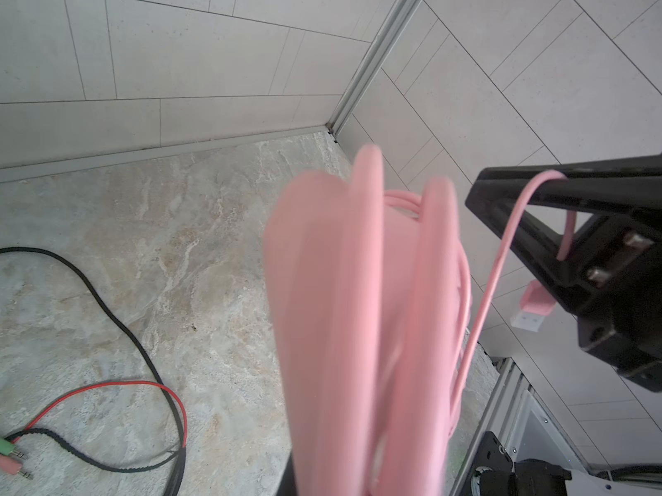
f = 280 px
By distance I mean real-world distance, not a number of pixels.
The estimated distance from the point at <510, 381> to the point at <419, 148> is 0.555 meters.
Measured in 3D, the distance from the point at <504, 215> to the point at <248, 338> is 0.356 meters.
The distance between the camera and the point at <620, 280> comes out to 0.132 meters.
